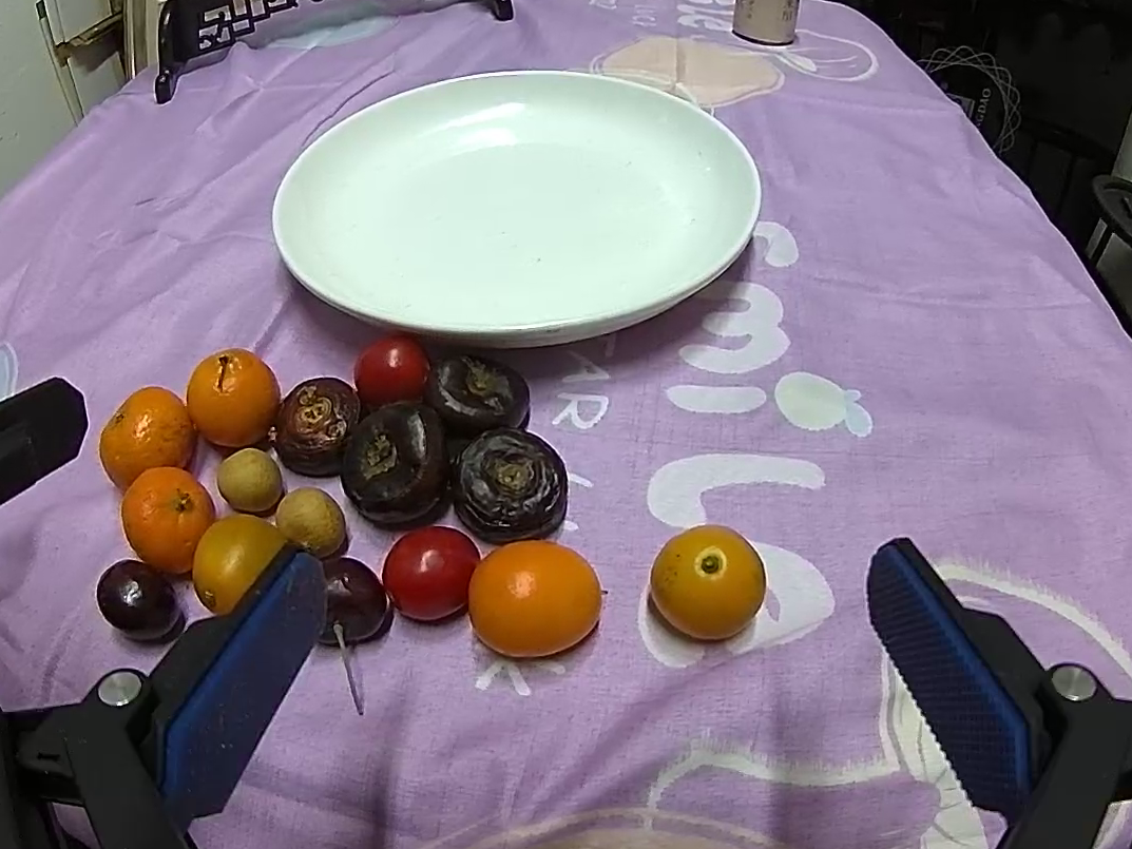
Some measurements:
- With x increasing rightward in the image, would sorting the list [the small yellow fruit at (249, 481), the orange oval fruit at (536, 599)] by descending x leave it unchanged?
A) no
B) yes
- A
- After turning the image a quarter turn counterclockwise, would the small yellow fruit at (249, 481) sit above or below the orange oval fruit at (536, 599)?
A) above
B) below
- B
